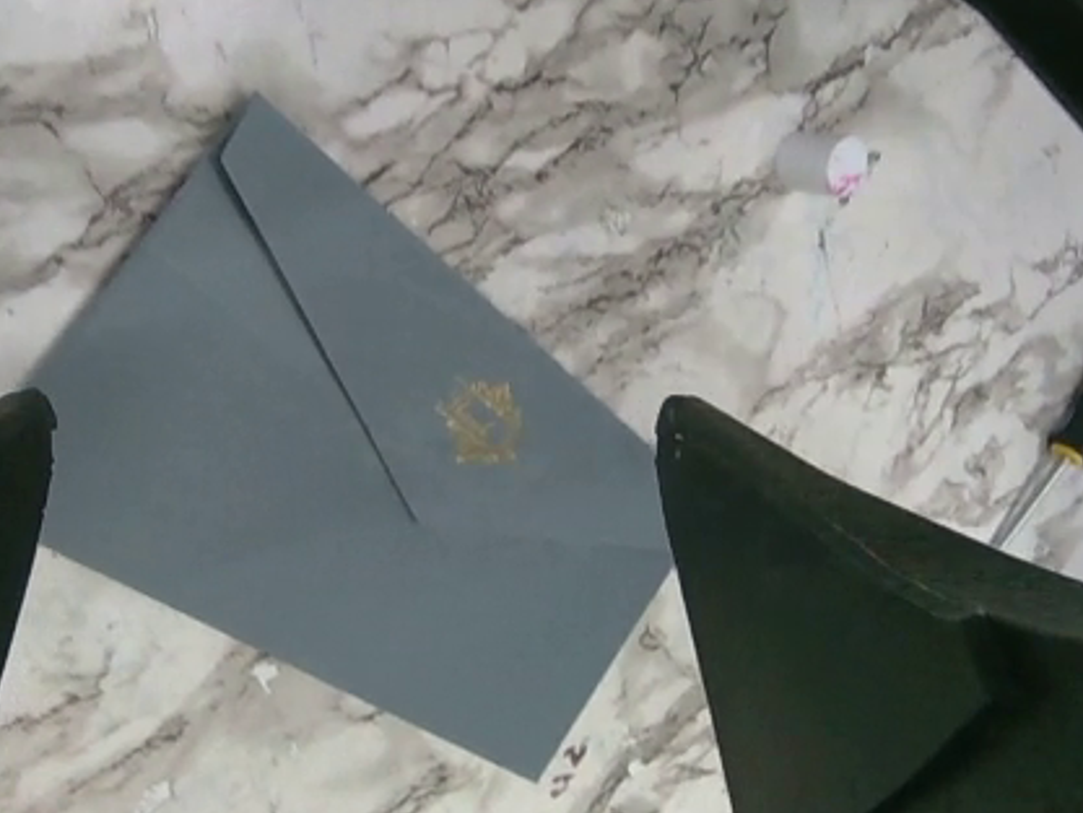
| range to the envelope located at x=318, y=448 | 26.2 cm |
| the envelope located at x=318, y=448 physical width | 11.0 cm |
